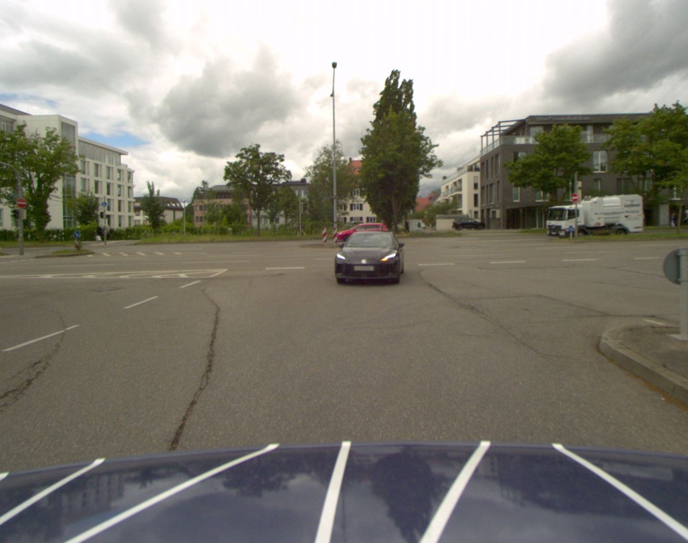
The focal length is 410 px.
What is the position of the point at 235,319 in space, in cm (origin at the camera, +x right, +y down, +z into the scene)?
(-203, 89, 787)

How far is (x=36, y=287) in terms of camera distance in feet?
44.5

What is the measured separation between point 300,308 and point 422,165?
3180 cm

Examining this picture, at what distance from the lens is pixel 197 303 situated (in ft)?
31.7

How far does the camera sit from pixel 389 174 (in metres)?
36.3

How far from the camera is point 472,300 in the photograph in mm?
8073

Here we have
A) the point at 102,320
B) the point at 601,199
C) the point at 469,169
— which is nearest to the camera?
the point at 102,320

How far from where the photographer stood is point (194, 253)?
25.4 m

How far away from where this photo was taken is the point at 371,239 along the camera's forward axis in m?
13.3

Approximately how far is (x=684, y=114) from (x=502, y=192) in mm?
18669

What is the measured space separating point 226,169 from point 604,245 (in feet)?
96.6

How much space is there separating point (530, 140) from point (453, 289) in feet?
154

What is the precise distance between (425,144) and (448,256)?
74.7 ft

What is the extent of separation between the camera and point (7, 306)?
10273 millimetres

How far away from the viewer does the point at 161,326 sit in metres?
7.55

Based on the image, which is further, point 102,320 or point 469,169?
point 469,169

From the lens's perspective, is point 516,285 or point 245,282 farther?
point 245,282

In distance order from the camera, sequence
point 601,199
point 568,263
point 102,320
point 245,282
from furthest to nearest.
point 601,199 → point 568,263 → point 245,282 → point 102,320

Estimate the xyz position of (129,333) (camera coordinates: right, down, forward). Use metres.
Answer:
(-3.57, 1.02, 7.03)

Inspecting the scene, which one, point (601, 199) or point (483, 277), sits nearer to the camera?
point (483, 277)

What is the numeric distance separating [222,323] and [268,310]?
3.90 ft

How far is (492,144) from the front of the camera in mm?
53810

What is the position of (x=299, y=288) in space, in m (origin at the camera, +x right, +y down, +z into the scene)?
(-1.24, 0.44, 11.74)
